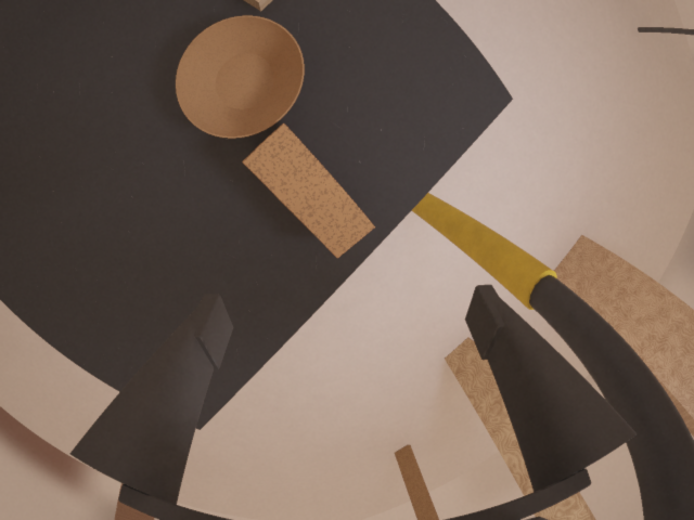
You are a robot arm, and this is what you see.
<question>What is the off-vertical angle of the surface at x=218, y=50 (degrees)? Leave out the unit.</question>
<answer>41</answer>
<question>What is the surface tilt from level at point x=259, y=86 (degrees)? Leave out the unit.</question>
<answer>0</answer>
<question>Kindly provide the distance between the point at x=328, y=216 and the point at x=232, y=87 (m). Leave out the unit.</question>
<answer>0.173</answer>
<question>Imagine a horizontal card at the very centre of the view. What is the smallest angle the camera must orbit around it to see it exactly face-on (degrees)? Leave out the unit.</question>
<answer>29</answer>
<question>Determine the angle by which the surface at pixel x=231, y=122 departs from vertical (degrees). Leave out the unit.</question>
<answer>39</answer>
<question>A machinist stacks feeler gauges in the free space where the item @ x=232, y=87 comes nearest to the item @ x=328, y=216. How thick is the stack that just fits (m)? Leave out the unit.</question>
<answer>0.005</answer>
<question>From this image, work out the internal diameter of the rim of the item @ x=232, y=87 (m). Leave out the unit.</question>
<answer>0.120</answer>
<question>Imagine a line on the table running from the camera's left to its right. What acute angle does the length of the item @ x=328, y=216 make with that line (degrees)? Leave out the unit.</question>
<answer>51</answer>
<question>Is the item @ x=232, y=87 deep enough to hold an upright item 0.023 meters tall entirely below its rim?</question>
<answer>Yes</answer>
